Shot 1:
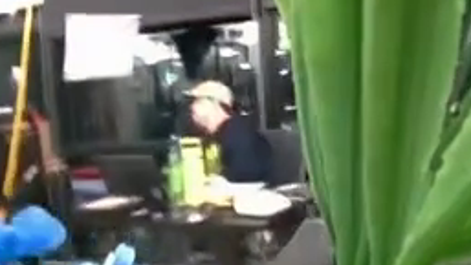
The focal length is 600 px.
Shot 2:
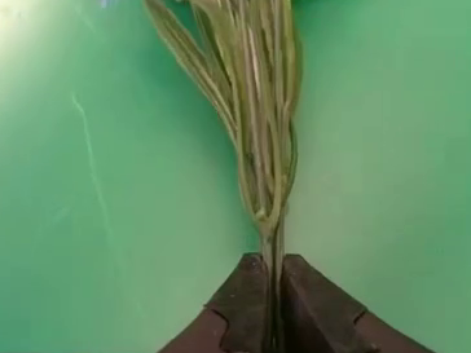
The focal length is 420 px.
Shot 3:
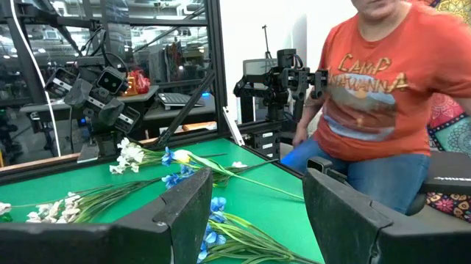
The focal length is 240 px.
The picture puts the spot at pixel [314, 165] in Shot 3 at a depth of 0.5 meters.
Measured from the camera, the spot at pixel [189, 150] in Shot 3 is 0.8 meters away.
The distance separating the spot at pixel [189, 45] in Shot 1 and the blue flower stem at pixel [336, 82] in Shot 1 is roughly 3.6 meters.
